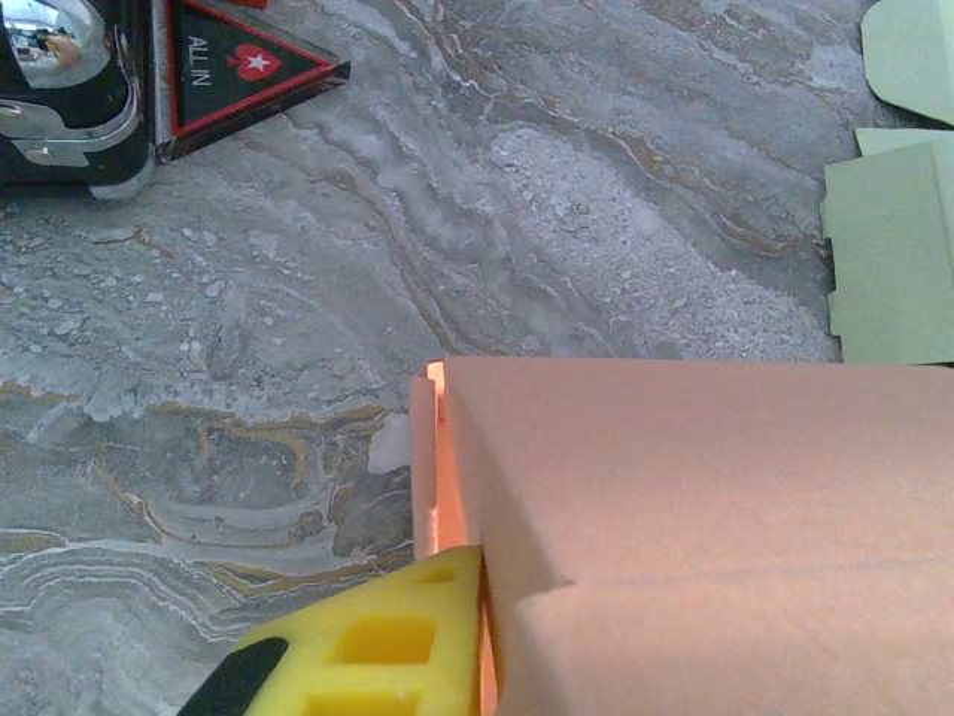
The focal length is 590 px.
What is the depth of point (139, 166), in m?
0.158
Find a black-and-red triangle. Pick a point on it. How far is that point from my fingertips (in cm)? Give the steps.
Where the fingertips would meet: at (492, 579), depth: about 9.3 cm
Black-and-red triangle: at (236, 73), depth: about 18.9 cm
Forward = object depth - fingertip depth = 18.9 - 9.3 = 9.6 cm
Right of the fingertips: about -8.2 cm
Down from the fingertips: about -12.8 cm
Distance = sqrt(forward^2 + right^2 + down^2) = sqrt(9.6^2 + (-8.2)^2 + (-12.8)^2) = 18.0 cm
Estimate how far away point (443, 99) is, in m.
0.217
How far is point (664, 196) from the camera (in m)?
0.230
